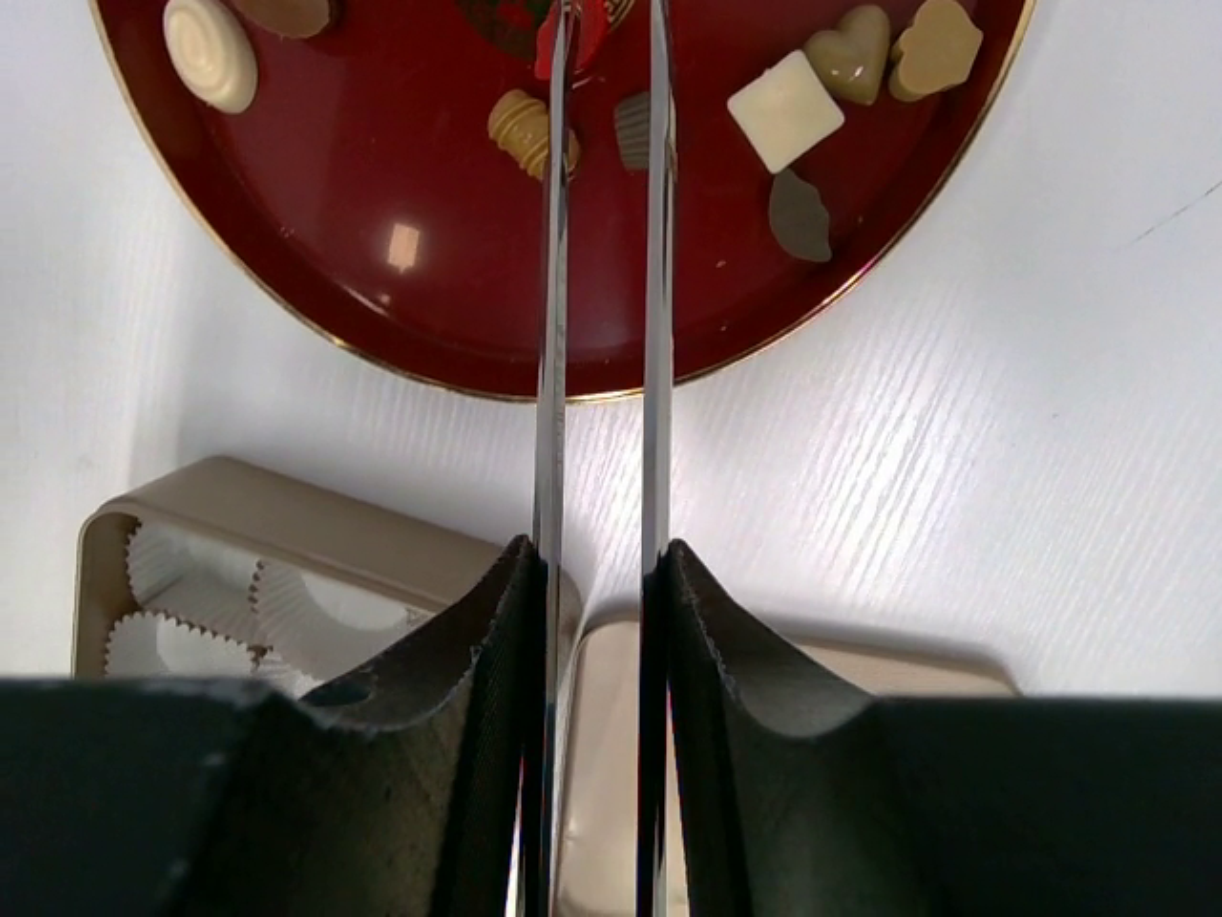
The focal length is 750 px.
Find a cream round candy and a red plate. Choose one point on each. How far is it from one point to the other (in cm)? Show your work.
Cream round candy: pixel (205, 39), depth ≈ 25.3 cm
Red plate: pixel (358, 148), depth ≈ 26.9 cm
Offset in the image plane ≈ 5.7 cm
Depth offset = 26.9 - 25.3 = 1.6 cm
Straight-line distance = √(offset in the image plane² + depth offset²) = √(5.7² + 1.6²) = 5.9 cm
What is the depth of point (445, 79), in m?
0.258
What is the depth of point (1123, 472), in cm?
27.1
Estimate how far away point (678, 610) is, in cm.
11.0
